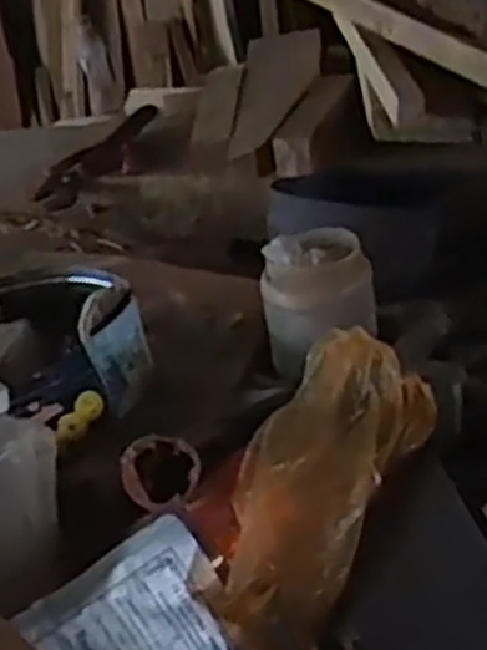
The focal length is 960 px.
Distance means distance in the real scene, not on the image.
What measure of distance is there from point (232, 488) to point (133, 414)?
210mm

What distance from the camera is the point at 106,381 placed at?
84.1cm

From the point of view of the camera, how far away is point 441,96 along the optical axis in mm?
1219

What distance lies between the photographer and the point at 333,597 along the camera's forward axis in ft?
2.05

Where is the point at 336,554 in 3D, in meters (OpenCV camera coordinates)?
(0.062, 0.153, 0.630)

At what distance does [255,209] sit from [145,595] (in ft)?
2.29

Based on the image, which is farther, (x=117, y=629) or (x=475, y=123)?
(x=475, y=123)

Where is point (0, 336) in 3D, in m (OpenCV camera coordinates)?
(-0.224, 0.012, 0.909)

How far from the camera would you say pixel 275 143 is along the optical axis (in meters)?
1.21

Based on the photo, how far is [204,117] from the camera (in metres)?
1.33

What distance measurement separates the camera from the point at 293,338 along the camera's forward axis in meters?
0.83

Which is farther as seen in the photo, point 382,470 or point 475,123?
point 475,123

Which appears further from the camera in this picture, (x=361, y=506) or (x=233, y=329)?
(x=233, y=329)

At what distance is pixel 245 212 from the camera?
4.089 ft

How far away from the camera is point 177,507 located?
2.164 ft

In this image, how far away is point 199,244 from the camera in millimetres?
1284

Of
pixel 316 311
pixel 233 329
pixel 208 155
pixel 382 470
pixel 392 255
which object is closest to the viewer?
pixel 382 470

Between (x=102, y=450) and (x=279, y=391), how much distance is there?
0.16m

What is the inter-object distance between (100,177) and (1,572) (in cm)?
74.1

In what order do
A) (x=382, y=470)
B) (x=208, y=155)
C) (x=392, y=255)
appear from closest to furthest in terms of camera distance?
(x=382, y=470) < (x=392, y=255) < (x=208, y=155)

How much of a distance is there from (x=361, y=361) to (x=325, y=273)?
0.12 meters

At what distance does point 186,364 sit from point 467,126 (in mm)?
480

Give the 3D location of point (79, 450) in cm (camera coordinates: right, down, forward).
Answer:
(-14.2, 10.9, 84.1)
